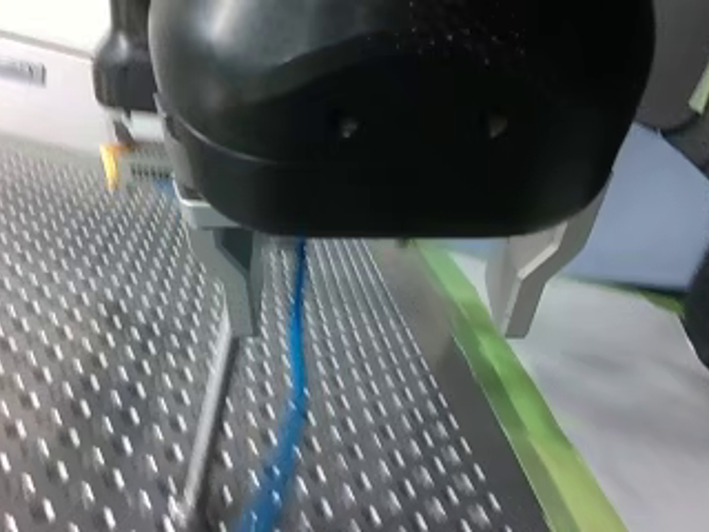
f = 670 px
> Estimate depth: the surface at column 402, row 457. (Unit: cm)
31.0 cm
> Which has the larger depth value, the surface at column 145, row 366 or the surface at column 58, row 85?
the surface at column 58, row 85
> Is it the surface at column 185, row 377 or the surface at column 641, row 275 that's farther from the camera?
the surface at column 641, row 275
